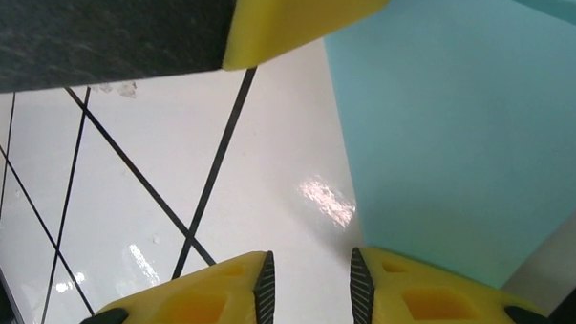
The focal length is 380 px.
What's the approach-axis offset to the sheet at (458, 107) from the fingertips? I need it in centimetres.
0.9

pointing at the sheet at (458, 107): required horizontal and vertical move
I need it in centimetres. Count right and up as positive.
[3.2, 4.0]

